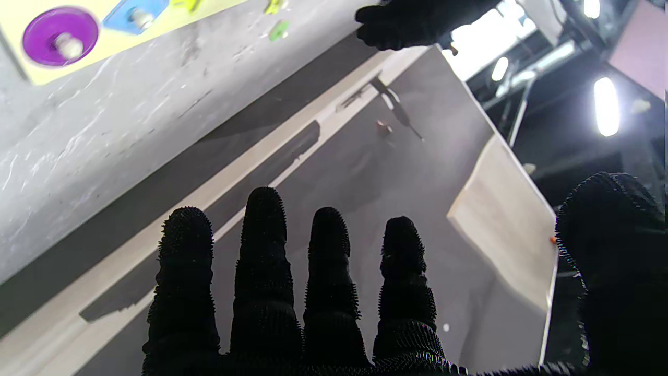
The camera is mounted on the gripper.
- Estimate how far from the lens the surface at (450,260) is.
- About 854 mm.
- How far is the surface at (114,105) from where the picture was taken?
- About 291 mm.
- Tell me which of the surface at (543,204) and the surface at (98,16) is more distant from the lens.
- The surface at (543,204).
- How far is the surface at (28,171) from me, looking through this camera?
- About 266 mm.
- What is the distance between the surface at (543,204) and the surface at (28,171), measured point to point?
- About 1556 mm.
